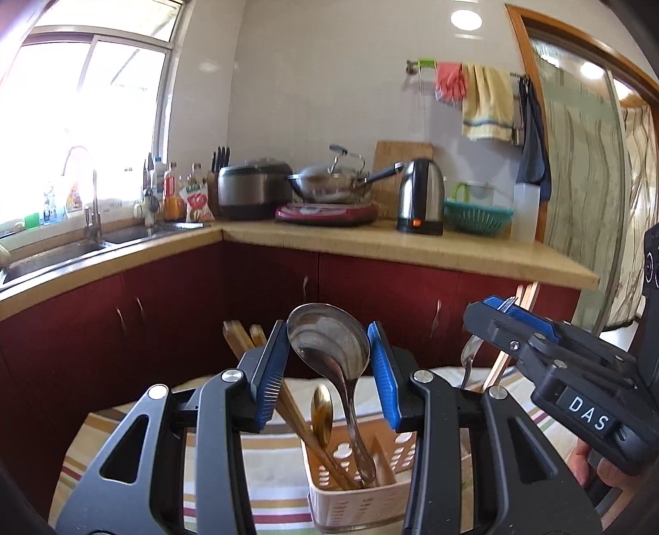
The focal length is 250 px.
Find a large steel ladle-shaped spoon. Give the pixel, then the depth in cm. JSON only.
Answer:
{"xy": [327, 341], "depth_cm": 11.3}

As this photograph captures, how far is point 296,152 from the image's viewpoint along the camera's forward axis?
124.8 centimetres

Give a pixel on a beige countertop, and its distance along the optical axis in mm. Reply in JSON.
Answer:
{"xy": [412, 243], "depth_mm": 604}

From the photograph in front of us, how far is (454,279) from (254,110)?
1.425m

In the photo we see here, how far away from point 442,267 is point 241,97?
5.080ft

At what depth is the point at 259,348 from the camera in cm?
10.1

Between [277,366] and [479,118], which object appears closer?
[277,366]

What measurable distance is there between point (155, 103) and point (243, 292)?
1.217 m

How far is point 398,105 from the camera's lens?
3.200 ft

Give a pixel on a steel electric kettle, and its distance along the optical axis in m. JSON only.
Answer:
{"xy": [419, 197], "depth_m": 0.670}

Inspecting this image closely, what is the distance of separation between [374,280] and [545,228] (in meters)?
0.908

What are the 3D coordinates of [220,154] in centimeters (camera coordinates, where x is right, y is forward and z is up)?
(-50.8, 103.2, 52.5)

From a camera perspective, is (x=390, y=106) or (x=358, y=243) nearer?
(x=358, y=243)

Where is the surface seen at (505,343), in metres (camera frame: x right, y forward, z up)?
(0.088, 0.101, -0.039)

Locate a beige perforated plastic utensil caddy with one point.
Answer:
(363, 485)

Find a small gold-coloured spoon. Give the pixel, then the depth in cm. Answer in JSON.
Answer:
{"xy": [322, 416], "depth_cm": 14.1}

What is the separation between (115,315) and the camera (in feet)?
1.474

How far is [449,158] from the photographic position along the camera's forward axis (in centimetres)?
95.7

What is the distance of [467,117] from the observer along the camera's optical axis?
0.819 metres

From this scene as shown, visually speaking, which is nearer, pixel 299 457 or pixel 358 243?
pixel 299 457

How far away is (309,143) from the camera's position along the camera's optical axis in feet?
3.951

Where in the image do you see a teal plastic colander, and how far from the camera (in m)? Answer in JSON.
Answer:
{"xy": [477, 216], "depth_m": 0.736}

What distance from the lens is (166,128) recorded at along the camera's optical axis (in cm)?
100.1
